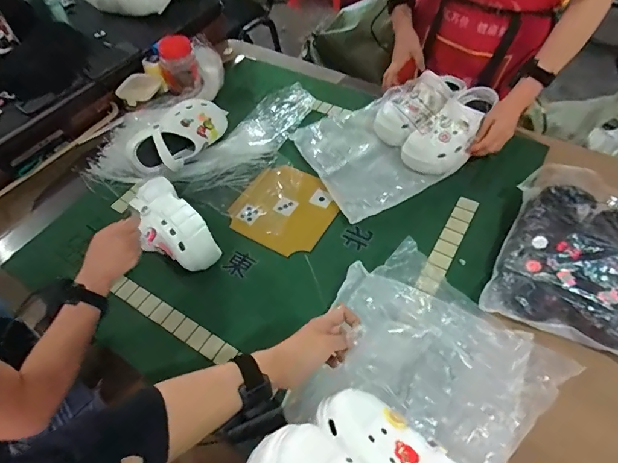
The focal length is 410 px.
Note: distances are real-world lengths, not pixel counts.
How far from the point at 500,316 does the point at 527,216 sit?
0.627 feet

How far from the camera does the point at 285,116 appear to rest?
3.346 ft

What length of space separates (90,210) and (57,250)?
0.107 meters

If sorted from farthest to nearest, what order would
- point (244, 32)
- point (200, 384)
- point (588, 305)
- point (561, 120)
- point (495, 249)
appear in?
point (244, 32) → point (561, 120) → point (495, 249) → point (588, 305) → point (200, 384)

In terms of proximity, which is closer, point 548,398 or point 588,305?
point 548,398

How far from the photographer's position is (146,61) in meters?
1.048

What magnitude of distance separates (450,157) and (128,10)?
3.482ft

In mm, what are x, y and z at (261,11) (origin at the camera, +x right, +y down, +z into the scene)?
(-210, -964, 1766)

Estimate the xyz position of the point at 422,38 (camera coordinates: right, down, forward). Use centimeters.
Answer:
(26.4, -45.3, 97.5)

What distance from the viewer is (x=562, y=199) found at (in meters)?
0.731

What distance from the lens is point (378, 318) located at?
663 millimetres

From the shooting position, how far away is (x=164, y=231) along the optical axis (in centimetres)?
71.0

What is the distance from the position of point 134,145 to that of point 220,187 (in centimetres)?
20.0

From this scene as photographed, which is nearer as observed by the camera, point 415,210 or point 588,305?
point 588,305

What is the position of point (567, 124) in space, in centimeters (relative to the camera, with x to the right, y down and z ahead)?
(64.1, -26.8, 106.6)

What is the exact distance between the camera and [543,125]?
3.614 ft

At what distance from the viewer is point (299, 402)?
61.7 cm

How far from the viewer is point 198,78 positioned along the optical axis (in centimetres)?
105.9

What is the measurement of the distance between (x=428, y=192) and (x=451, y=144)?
0.366 feet

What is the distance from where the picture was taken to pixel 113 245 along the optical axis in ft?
2.111

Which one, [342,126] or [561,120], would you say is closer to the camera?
[342,126]

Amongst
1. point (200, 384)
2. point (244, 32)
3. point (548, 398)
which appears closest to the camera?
point (200, 384)

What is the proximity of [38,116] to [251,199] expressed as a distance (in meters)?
0.531
